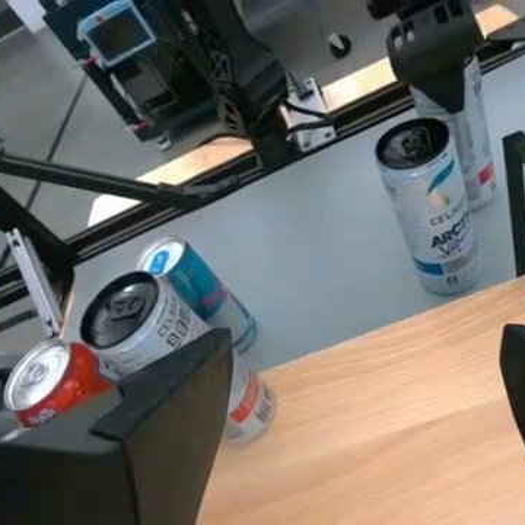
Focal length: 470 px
To bring the tool in line with the red can, nudge it left.
Measured along the approach axis, the fingertips are short of the red can by 172 millimeters.
In the gripper's camera frame, the direction toward the red can is down.
